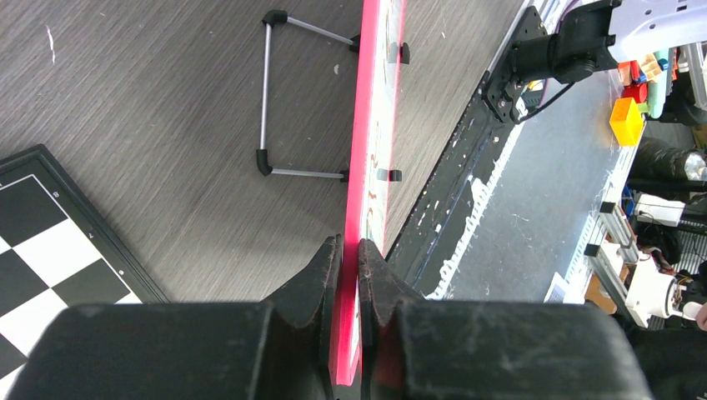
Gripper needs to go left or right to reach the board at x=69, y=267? left
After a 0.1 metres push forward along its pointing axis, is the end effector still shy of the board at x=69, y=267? No
